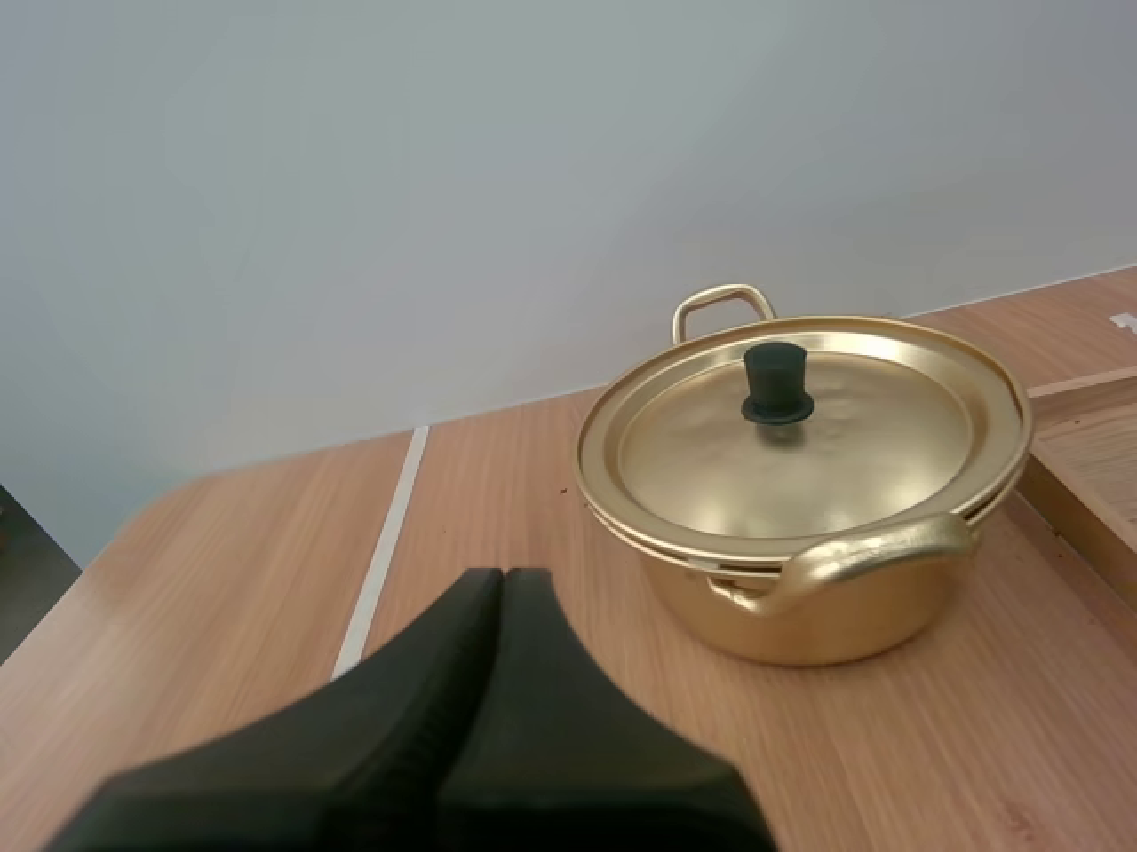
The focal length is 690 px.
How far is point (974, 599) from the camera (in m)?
0.267
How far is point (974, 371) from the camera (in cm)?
26.5
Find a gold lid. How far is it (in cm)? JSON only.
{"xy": [914, 430], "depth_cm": 24.6}
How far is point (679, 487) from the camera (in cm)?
25.5
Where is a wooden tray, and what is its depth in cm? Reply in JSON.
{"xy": [1079, 480], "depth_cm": 27.4}
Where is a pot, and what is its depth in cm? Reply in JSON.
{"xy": [803, 471], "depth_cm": 24.1}
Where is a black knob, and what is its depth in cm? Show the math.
Position in the image: (779, 400)
Opposite edges: (778, 343), (778, 425)
Size in pixels = 425 - 343 = 82 px
Physical size ≈ 3.1 cm
Distance = focal length × physical size / size in pixels = 690 × 3.1 / 82 = 26.1 cm
